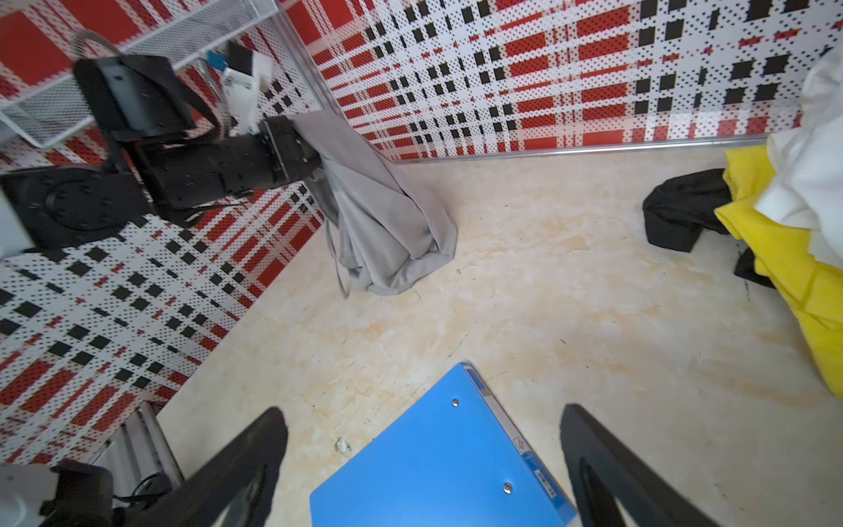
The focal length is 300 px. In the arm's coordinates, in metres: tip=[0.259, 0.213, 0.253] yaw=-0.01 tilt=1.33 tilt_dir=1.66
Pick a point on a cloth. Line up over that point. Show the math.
Cloth: at (387, 218)
Where the gripper would land: below the picture
Error right in the picture ≈ -0.103 m
Error up in the picture ≈ 0.318 m
Picture right, in the arm's axes = (cos(yaw), sin(yaw)) = (cos(-0.01), sin(-0.01)) = (1.000, -0.010)
Picture up, in the arm's axes = (-sin(yaw), cos(yaw)) = (0.010, 1.000)
Move = error right × picture right + error up × picture up = -0.103 × (1.000, -0.010) + 0.318 × (0.010, 1.000) = (-0.100, 0.319) m
Target = tip + move = (0.259, 0.213) + (-0.100, 0.319) = (0.159, 0.532) m
Distance to move = √((-0.100)² + 0.319²) = 0.334 m
Lined up already (within 0.02 m)? 0.334 ≥ 0.02, so no
